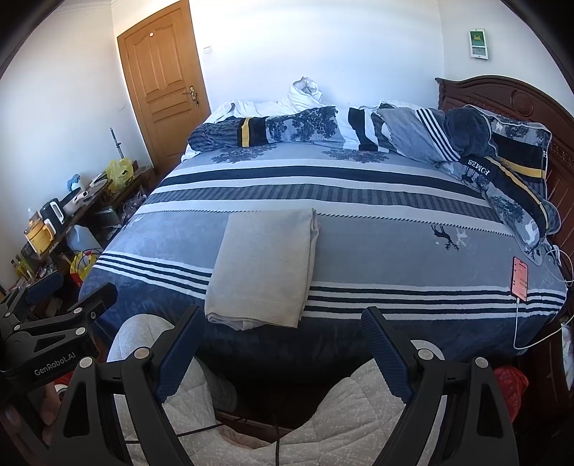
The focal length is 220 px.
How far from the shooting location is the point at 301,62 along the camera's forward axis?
1.491 m

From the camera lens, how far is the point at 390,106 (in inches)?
46.30

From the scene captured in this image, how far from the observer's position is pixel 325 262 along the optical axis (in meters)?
0.521

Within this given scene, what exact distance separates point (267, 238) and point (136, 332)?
0.371 m

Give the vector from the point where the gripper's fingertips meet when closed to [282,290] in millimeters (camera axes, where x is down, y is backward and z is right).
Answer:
(54, -311, -4)

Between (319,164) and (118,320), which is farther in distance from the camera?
(319,164)

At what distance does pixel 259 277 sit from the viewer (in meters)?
0.470

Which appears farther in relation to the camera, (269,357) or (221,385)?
(221,385)

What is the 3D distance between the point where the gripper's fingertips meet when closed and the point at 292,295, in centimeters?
30.9

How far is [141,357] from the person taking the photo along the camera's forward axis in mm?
75

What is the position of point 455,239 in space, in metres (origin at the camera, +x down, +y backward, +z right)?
(-0.020, -0.517, 0.519)

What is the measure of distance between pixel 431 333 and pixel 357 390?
0.719 feet

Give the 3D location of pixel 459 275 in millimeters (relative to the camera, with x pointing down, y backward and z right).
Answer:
(75, -437, 459)

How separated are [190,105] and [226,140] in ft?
4.343

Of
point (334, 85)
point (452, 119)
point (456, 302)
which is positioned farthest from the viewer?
point (334, 85)

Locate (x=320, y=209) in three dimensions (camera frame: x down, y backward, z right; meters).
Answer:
(-0.113, -0.668, 0.113)

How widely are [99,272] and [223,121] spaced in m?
1.153

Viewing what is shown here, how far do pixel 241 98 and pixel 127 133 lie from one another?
1.468m

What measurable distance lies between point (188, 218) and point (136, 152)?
2.316 metres

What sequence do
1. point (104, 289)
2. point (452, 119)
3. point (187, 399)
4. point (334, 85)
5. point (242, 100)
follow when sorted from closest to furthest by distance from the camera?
1. point (104, 289)
2. point (187, 399)
3. point (452, 119)
4. point (242, 100)
5. point (334, 85)

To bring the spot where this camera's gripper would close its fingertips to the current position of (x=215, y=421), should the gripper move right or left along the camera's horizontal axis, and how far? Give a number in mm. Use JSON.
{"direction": "left", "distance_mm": 116}

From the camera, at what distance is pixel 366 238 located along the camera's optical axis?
56.4cm

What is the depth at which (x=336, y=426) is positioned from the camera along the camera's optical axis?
226 mm

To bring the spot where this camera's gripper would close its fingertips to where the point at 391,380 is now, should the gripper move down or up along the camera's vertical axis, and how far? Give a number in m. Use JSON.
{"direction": "down", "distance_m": 0.029}

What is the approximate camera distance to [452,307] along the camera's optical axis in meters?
0.386

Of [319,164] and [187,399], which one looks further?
[319,164]

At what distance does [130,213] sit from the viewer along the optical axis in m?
1.624
